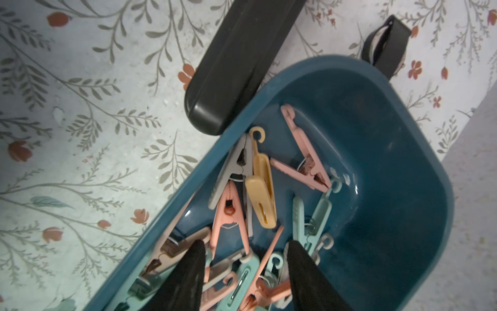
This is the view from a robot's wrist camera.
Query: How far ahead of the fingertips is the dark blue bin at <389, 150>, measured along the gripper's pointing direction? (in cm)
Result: 4.4 centimetres.
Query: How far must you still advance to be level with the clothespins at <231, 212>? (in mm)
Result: 37 millimetres.
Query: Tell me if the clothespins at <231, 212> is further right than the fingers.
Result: No.
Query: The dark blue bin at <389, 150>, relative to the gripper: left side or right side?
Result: Right.
